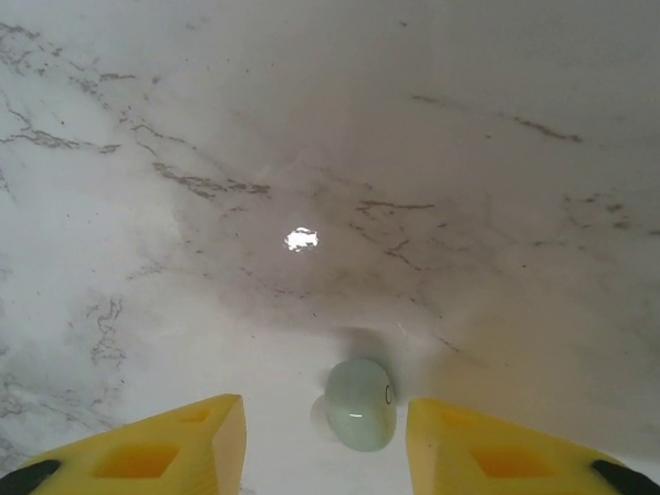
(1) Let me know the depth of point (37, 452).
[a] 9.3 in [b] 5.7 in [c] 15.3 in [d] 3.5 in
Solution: [a]
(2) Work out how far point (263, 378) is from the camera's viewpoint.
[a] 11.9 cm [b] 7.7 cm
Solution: [a]
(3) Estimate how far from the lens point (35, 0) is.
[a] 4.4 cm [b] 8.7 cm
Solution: [b]
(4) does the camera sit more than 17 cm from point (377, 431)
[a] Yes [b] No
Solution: [b]
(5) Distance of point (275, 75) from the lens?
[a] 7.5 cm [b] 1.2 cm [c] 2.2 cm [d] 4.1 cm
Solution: [a]
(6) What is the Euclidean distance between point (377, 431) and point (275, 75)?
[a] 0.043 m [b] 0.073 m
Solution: [b]
